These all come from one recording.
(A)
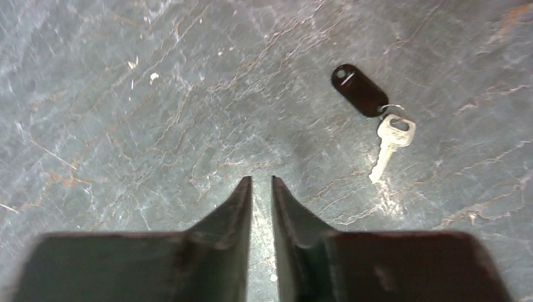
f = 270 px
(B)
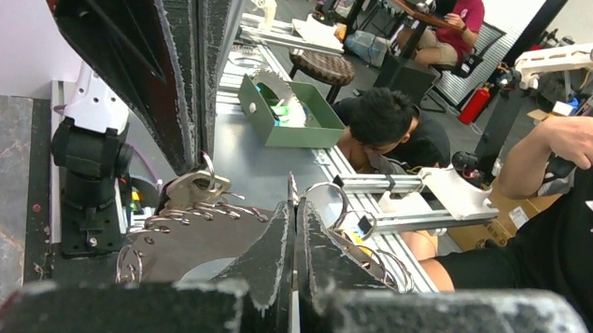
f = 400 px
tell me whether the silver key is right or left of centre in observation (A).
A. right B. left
A. right
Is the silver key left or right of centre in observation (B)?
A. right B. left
B. left
